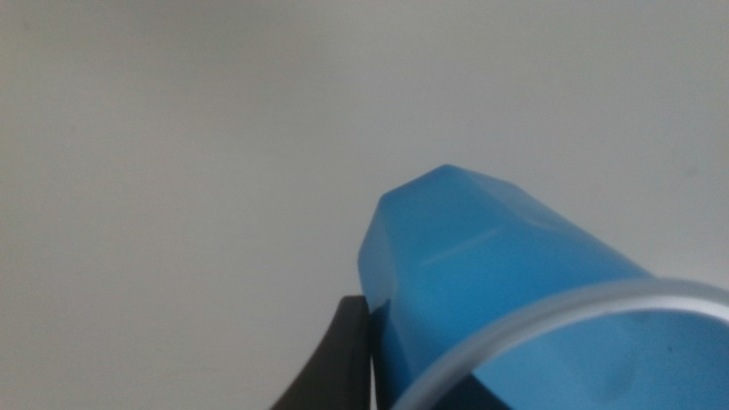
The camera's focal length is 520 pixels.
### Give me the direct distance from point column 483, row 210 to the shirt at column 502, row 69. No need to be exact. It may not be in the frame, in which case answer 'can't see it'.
can't see it

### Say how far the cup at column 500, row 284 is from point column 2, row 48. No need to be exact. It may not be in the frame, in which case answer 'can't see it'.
18 cm.

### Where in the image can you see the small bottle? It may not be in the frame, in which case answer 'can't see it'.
can't see it

